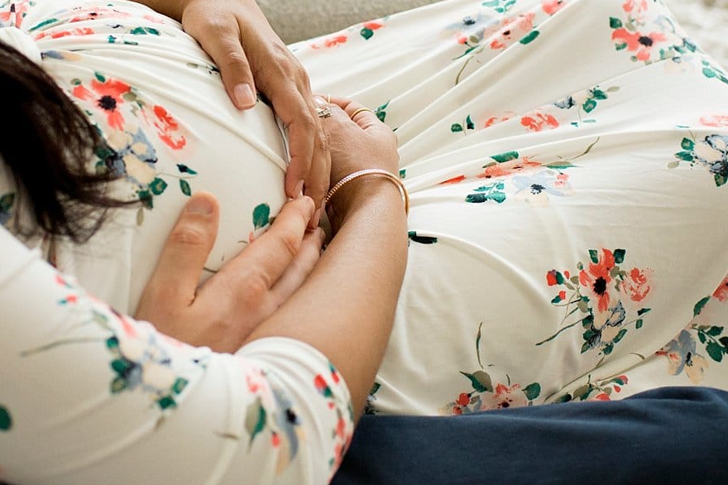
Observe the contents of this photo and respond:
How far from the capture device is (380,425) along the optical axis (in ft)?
3.18

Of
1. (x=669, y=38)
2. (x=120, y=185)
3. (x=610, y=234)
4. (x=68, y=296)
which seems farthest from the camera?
(x=669, y=38)

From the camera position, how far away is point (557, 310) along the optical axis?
108 cm

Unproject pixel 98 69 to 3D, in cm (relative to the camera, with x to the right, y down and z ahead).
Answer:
(-22, -15, 102)

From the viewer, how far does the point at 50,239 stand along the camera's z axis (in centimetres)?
87

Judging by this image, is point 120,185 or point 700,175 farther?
point 700,175

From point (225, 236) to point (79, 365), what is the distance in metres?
0.30

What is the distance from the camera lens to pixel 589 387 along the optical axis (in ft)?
3.69

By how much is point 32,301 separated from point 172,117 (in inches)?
13.3

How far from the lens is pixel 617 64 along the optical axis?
4.24ft

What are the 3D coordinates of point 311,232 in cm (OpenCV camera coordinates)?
(-5, -1, 107)

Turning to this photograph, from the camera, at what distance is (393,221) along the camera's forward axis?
3.46ft

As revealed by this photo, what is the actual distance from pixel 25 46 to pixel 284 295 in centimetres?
29

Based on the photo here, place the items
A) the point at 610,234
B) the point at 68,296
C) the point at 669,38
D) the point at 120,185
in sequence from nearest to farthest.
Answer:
the point at 68,296 < the point at 120,185 < the point at 610,234 < the point at 669,38

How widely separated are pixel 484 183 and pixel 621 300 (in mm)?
164

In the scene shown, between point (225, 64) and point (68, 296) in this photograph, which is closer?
point (68, 296)

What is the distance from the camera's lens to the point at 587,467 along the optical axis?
0.91 metres

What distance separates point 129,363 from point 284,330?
0.19m

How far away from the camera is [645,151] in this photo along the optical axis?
117cm

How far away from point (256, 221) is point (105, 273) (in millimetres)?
171

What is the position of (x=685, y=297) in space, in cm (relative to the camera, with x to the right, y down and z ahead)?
(29, 5, 115)

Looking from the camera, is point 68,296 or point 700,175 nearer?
point 68,296

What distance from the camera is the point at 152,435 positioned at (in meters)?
0.75
